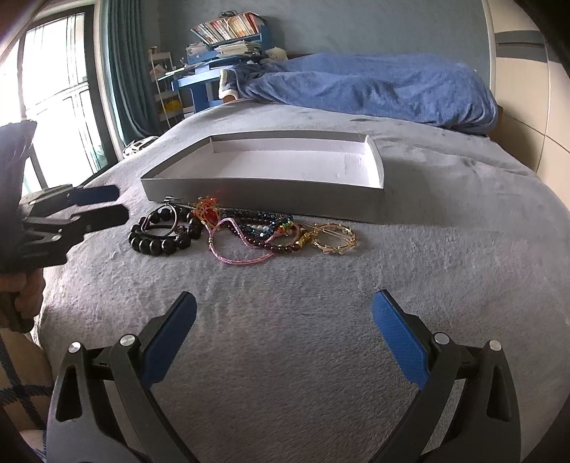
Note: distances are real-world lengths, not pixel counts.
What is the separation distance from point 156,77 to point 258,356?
242.9 centimetres

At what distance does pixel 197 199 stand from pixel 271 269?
0.132 m

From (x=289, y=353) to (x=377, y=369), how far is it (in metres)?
0.050

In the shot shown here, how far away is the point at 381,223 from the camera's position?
0.634ft

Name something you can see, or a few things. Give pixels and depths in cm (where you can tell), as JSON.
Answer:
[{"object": "shallow grey box", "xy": [380, 171], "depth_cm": 21.0}, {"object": "pink cord bracelet", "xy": [232, 258]}, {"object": "blue blanket", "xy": [374, 86], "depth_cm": 75.3}, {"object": "black bead bracelet", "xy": [157, 245]}]

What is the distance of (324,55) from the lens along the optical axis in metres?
0.947

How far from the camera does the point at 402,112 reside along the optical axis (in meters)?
0.723

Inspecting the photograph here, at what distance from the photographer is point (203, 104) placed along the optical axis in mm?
1735

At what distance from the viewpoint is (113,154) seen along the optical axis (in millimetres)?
1577

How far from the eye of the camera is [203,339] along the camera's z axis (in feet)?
0.382

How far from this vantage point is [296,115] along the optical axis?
0.661 meters

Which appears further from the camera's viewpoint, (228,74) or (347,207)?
(228,74)

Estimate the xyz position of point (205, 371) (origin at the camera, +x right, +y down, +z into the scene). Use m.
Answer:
(-0.044, 0.078, 0.100)

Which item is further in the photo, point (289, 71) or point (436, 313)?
point (289, 71)

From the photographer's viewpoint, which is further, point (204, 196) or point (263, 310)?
point (204, 196)

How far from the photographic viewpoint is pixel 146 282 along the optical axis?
0.154m

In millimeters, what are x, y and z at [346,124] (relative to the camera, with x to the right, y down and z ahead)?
(173, -295, 527)

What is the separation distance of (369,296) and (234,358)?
0.094 meters
